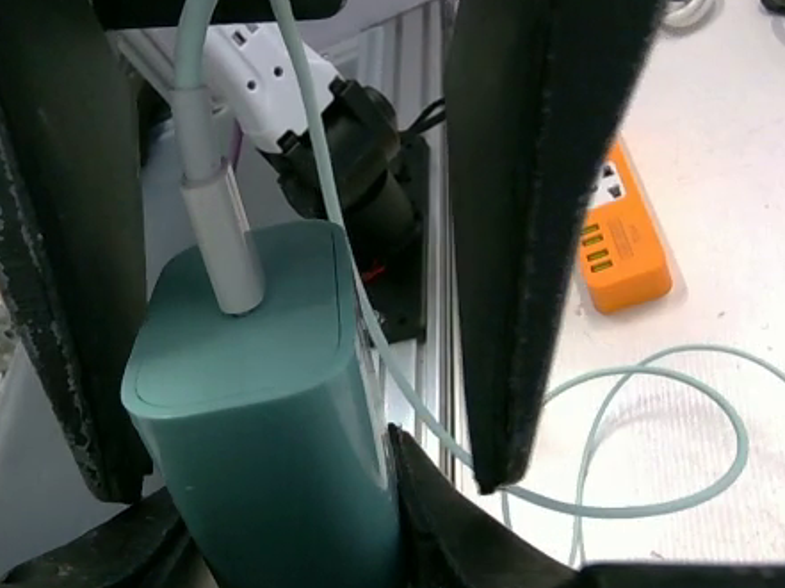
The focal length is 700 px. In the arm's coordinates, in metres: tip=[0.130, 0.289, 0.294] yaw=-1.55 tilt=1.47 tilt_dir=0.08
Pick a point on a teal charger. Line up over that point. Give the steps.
Teal charger: at (253, 410)
Going straight down, the gripper lands at: (320, 441)
Offset right in the picture ~ 0.027 m, ignoring height (the point only appears left of the landing spot because of the viewpoint)
Offset up in the picture ~ -0.029 m, ignoring height (the point only appears above the landing spot because of the viewpoint)
Picture right, in the arm's axes = (cos(yaw), sin(yaw)) = (cos(-1.55), sin(-1.55)) = (0.021, -1.000)
Picture up, in the arm's axes = (-sin(yaw), cos(yaw)) = (1.000, 0.021)
Move = offset right * picture right + offset up * picture up = 0.027 * (0.021, -1.000) + (-0.029) * (1.000, 0.021) = (-0.028, -0.028) m
Target = tip + move = (0.130, 0.289) + (-0.028, -0.028) = (0.102, 0.261) m
Length of the move = sqrt((-0.028)**2 + (-0.028)**2) = 0.040 m
Lined up before moving (within 0.02 m)? 0.040 >= 0.02, so no
